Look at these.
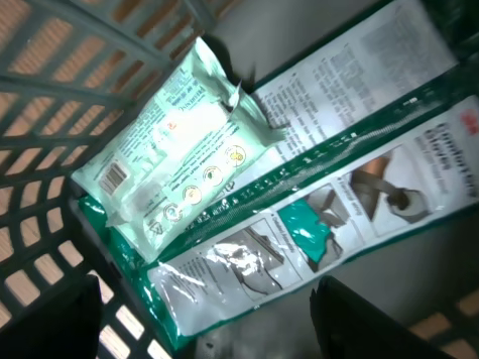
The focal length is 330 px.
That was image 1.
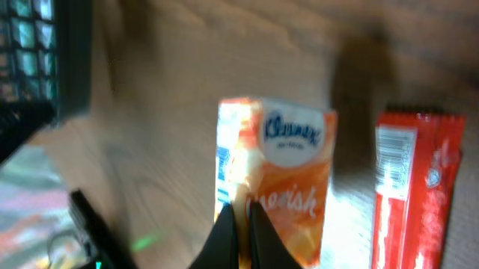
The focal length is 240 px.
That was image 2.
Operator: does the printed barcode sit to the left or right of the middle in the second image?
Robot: right
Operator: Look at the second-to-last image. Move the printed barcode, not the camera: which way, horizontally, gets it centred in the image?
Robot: right
